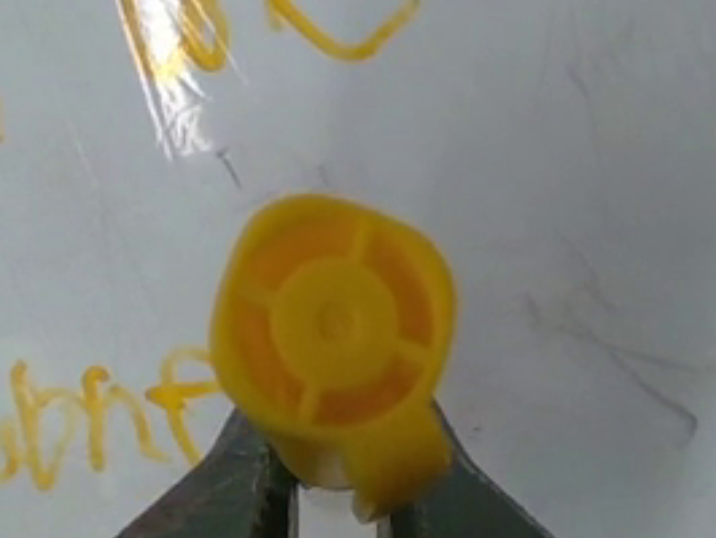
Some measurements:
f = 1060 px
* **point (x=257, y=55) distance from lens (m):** 0.173
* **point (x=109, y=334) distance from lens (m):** 0.205
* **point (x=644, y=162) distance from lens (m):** 0.168
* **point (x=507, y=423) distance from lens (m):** 0.196
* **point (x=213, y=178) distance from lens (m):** 0.185
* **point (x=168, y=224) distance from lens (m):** 0.191
